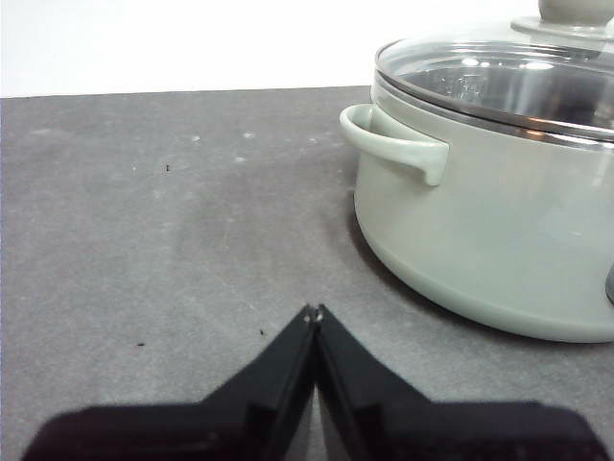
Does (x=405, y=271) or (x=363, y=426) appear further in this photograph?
(x=405, y=271)

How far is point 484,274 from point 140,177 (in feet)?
1.14

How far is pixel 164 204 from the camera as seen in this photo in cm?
40.1

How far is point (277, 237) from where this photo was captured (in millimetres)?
362

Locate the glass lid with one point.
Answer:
(499, 83)

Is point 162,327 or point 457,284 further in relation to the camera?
point 162,327

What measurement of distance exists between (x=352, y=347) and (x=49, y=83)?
0.72 metres

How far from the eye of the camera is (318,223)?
1.254ft

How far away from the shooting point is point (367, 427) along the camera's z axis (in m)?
0.06

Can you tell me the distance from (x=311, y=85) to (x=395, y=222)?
0.53m

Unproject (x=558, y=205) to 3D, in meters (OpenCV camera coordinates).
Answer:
(0.114, -0.012, 0.205)

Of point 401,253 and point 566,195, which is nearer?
point 566,195

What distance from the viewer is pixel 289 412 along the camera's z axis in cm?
8.6

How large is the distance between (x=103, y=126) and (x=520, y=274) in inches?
20.66

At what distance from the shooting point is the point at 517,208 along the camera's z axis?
214 millimetres

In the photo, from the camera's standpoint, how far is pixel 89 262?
32.6cm

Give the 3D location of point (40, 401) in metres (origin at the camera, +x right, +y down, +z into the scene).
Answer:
(-0.143, 0.090, 0.229)

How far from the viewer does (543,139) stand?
196 mm
